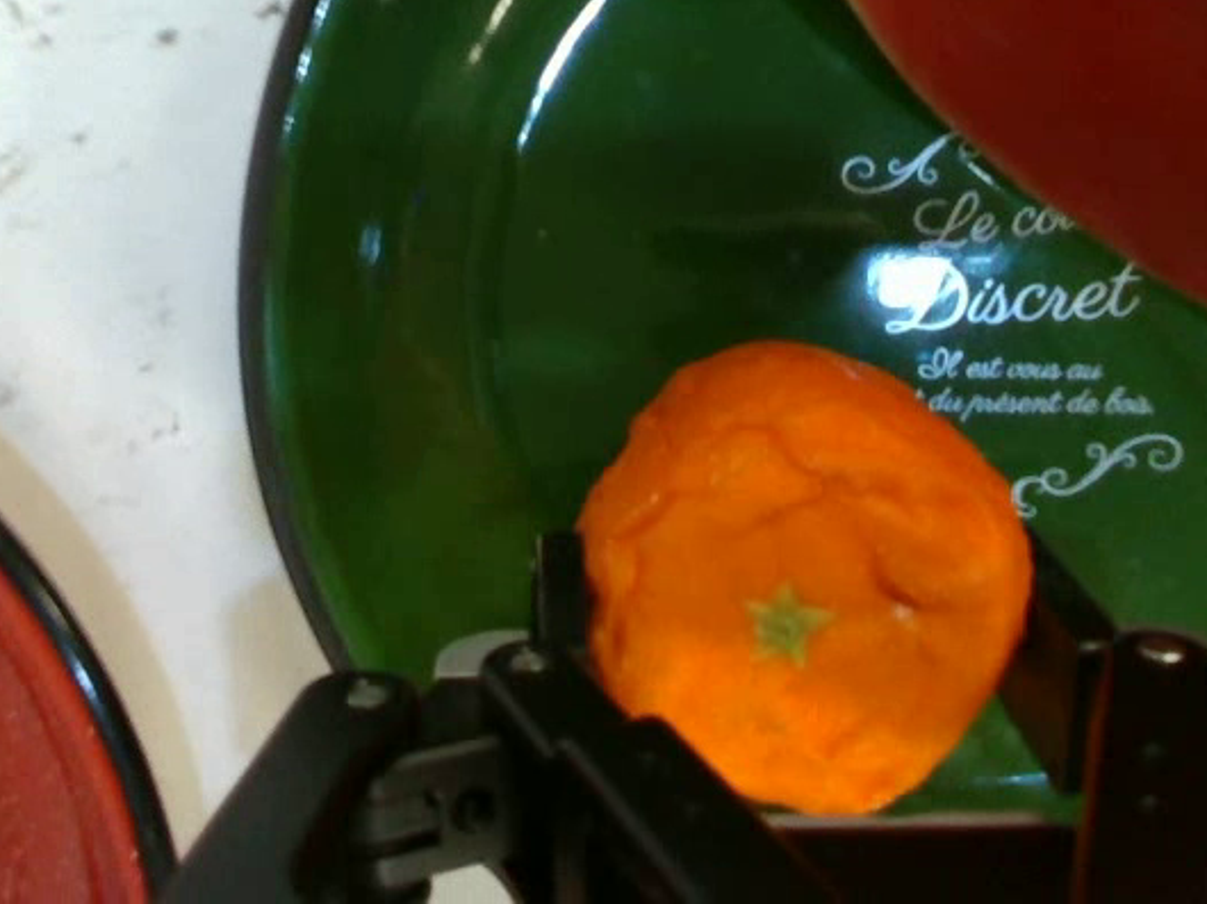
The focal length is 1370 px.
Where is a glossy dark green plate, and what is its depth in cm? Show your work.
Location: (588, 140)
Edges: (244, 245), (1084, 238)
Span in pixels = √((1084 - 244)² + (245 - 238)²) = 840 px
Real span ≈ 13.1 cm
Distance from the camera = focal length × real span / span in pixels = 1370 × 13.1 / 840 = 21.4 cm
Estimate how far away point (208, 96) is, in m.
0.226
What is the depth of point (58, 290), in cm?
23.1
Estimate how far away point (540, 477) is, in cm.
22.4
